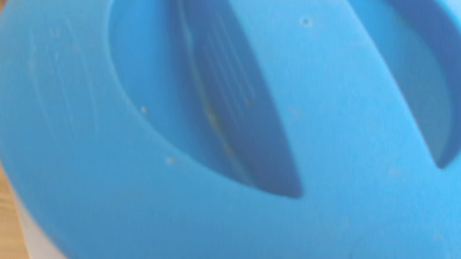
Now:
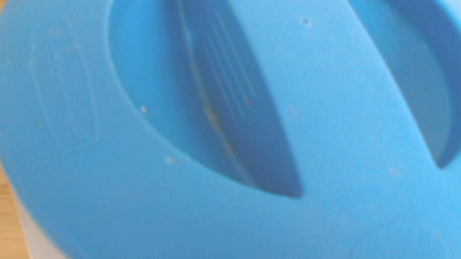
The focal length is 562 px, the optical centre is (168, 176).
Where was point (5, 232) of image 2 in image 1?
out of view
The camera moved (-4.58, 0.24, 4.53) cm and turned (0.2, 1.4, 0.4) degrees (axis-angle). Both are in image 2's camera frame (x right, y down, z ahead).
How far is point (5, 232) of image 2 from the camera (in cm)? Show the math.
Match in image 1: out of view, so can't triangulate
Depth by eye ≈ 36.6 cm
